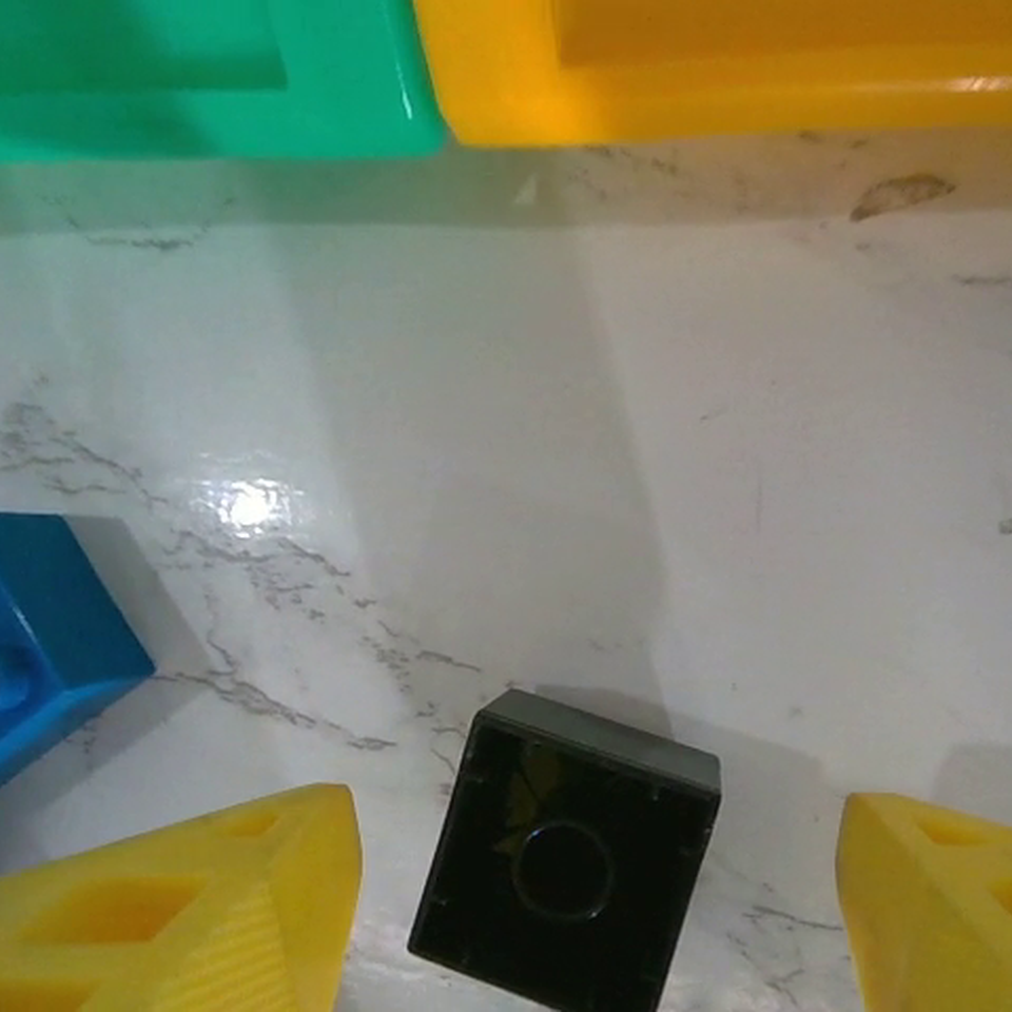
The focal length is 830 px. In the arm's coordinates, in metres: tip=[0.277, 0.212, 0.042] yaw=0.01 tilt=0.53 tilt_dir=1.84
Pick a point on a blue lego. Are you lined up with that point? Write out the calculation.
Blue lego: at (30, 648)
Where the gripper would land: (608, 816)
Gap right in the image: about -0.082 m
Gap up in the image: about 0.019 m
Image right, in the arm's axes = (cos(yaw), sin(yaw)) = (cos(0.01), sin(0.01)) = (1.000, 0.010)
Image up, in the arm's axes = (-sin(yaw), cos(yaw)) = (-0.010, 1.000)
Move = gap right * image right + gap up * image up = -0.082 * (1.000, 0.010) + 0.019 * (-0.010, 1.000) = (-0.082, 0.018) m
Goal = tip + move = (0.277, 0.212) + (-0.082, 0.018) = (0.195, 0.230) m
Length of the move = sqrt((-0.082)^2 + 0.018^2) = 0.084 m
Lined up (within 0.02 m)? 0.084 >= 0.02, so no
